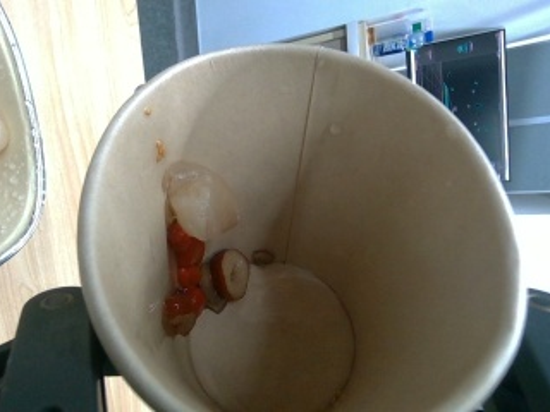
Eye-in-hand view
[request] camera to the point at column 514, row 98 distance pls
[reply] ~162.7 centimetres.
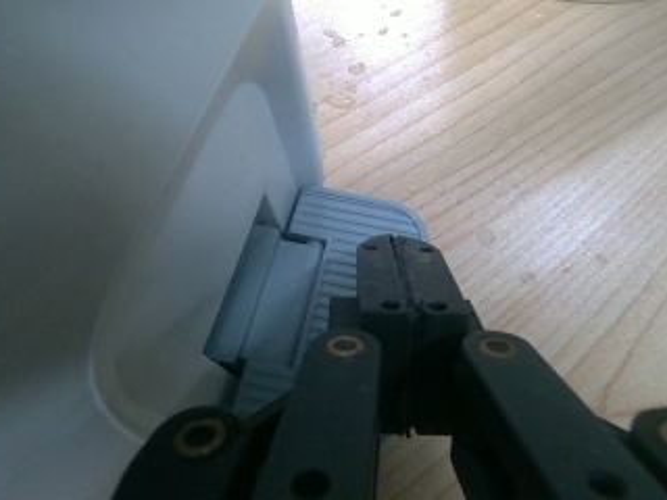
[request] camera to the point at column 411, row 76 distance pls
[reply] ~16.9 centimetres.
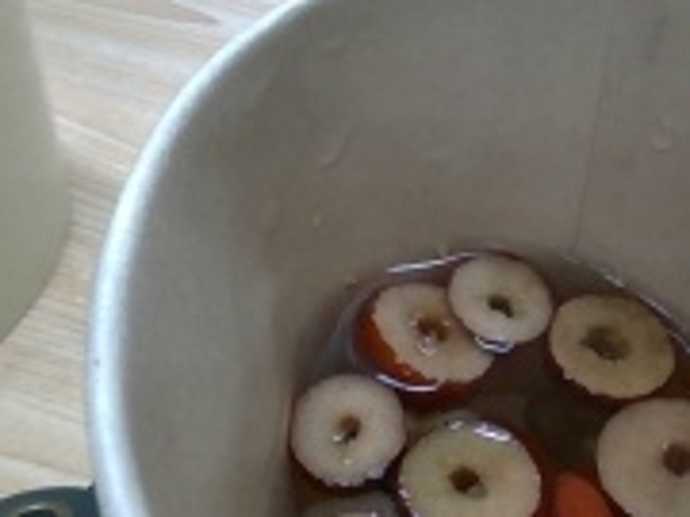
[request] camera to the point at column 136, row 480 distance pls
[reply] ~6.4 centimetres.
